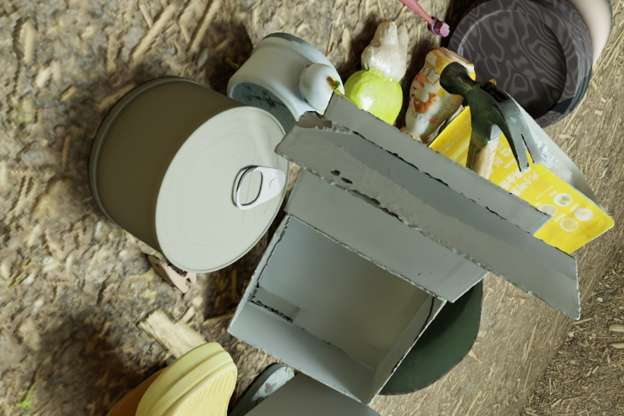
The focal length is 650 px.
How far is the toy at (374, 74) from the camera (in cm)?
65.8
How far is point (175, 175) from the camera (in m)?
0.44
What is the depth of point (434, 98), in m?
0.72
